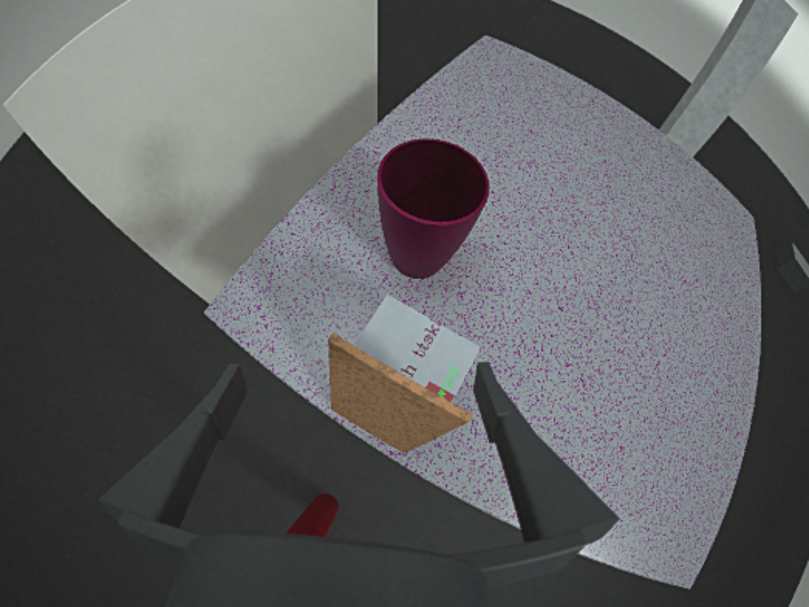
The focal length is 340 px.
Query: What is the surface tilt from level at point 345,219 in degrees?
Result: About 0 degrees
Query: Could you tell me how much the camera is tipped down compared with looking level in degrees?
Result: About 70 degrees
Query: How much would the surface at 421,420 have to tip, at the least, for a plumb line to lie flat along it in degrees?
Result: About 13 degrees
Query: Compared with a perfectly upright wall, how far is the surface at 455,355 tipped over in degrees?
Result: About 90 degrees
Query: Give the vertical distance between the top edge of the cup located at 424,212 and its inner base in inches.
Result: About 5.5 in
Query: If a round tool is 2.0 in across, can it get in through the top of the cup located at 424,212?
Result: Yes
